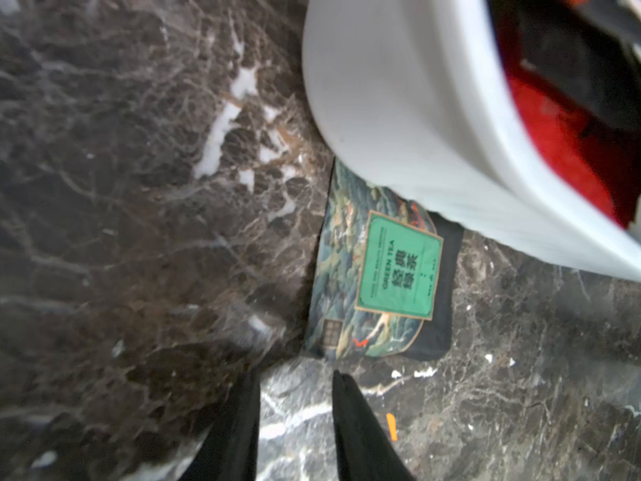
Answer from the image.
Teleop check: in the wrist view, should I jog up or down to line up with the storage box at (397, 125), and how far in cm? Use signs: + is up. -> 8.1
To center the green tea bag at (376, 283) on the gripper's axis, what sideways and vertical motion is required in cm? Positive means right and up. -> 3.3, 2.1
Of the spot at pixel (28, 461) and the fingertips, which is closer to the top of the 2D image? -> the fingertips
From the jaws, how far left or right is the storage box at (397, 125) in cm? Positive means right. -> 2.4
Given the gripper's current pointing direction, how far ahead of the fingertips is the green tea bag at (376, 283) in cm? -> 2.8
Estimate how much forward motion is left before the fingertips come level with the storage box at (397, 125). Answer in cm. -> 0.6
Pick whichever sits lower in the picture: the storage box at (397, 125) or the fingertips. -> the fingertips
